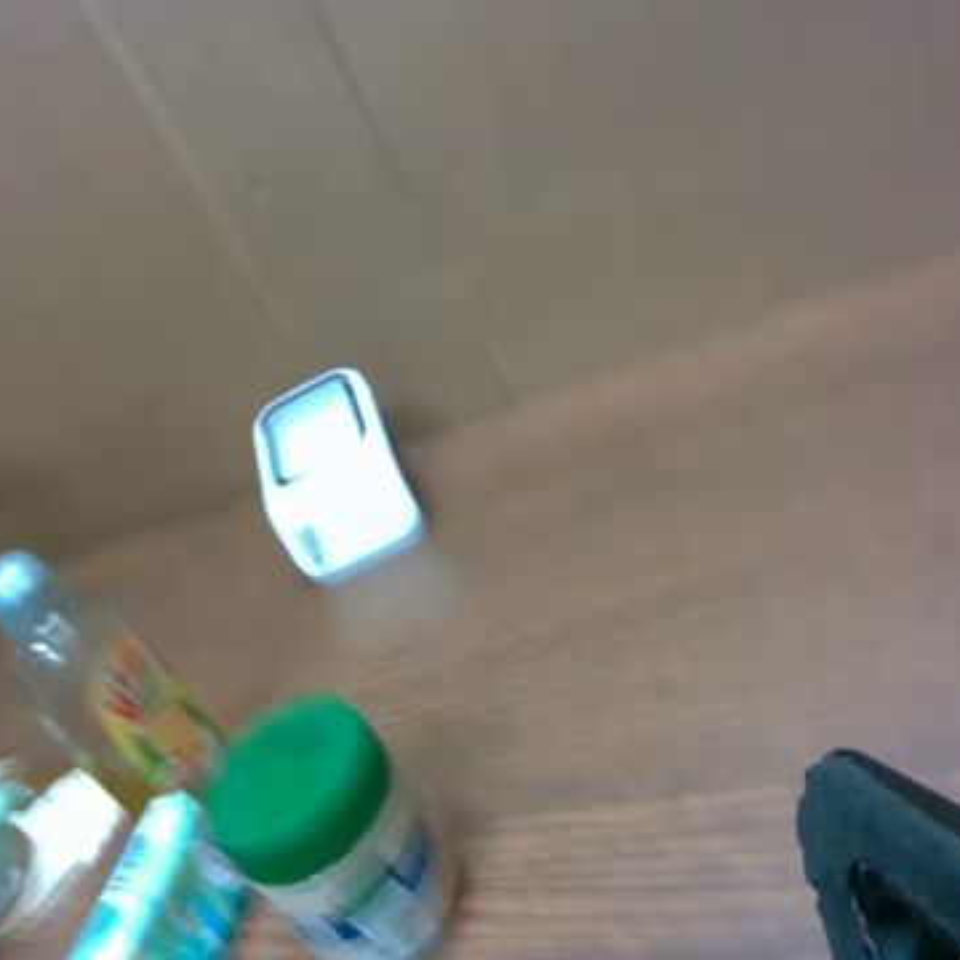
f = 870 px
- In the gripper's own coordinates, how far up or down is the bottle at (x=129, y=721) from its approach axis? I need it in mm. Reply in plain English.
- The up/down move of the end effector in its own frame that lines it up with the bottle at (x=129, y=721) is 189 mm down.
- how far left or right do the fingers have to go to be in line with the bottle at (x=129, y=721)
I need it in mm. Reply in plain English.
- Centering the tool tip on the bottle at (x=129, y=721) calls for a sideways translation of 120 mm left.
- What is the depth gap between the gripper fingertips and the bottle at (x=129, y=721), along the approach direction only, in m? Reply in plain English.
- The bottle at (x=129, y=721) lies ahead of the gripper tips, along the gripper axis, by 0.234 m.
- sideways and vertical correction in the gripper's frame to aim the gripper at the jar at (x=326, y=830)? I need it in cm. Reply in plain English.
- The in-plane displacement from the gripper axis to the jar at (x=326, y=830) amounts to 2.2 cm left and 14.9 cm down.
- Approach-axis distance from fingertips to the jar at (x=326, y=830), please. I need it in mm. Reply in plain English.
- Counting only the direction the gripper points, the jar at (x=326, y=830) is ahead of the jaw tips by 134 mm.
